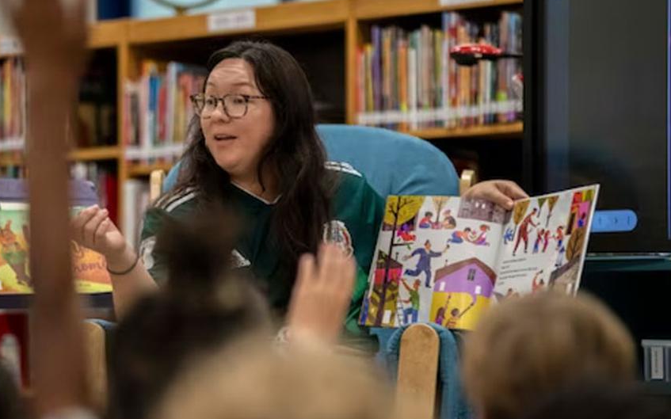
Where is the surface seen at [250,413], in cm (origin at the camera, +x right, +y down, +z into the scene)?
(-5, 12, 145)

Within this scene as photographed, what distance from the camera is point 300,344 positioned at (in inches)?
73.1

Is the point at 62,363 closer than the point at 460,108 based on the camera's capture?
Yes

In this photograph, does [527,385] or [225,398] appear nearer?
[225,398]

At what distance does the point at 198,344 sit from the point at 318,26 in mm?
6579

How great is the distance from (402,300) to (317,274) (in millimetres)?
2324

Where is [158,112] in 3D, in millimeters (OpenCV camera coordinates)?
(-665, -367, 8965)

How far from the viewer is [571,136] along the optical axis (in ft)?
16.5

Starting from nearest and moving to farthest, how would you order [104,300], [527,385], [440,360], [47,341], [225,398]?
[225,398] → [47,341] → [527,385] → [440,360] → [104,300]

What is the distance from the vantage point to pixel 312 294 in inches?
98.2

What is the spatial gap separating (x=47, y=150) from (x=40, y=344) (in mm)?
156

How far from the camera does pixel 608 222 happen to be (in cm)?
494

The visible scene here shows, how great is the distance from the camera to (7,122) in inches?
383

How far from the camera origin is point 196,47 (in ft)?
30.0

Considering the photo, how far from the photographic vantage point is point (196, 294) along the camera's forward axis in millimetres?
1889

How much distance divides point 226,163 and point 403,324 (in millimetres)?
576

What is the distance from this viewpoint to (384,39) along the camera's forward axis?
812 cm

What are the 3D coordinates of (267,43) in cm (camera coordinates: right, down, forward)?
(-15, -37, 533)

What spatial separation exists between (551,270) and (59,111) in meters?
2.81

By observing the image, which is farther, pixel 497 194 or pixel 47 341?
pixel 497 194

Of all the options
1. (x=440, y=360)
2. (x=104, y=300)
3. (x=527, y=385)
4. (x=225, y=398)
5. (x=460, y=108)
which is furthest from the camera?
(x=460, y=108)

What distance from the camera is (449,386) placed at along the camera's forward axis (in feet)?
14.3

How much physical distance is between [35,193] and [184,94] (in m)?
7.23
